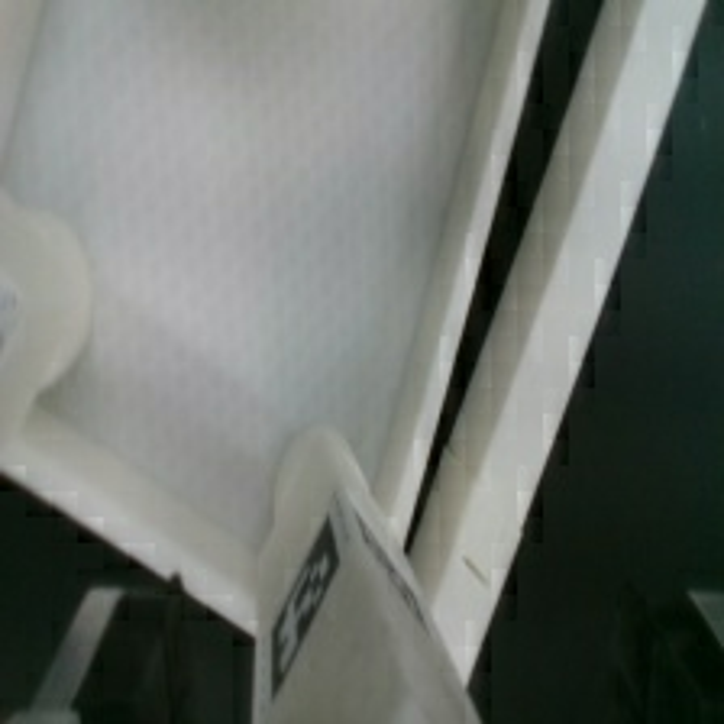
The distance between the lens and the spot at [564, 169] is 0.183 m.
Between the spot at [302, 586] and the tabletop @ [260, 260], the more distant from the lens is the tabletop @ [260, 260].
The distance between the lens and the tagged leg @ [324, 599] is 0.104 m.
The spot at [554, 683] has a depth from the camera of 0.222 m.
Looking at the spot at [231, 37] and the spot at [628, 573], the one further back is the spot at [628, 573].
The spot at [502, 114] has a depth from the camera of 0.191 m.
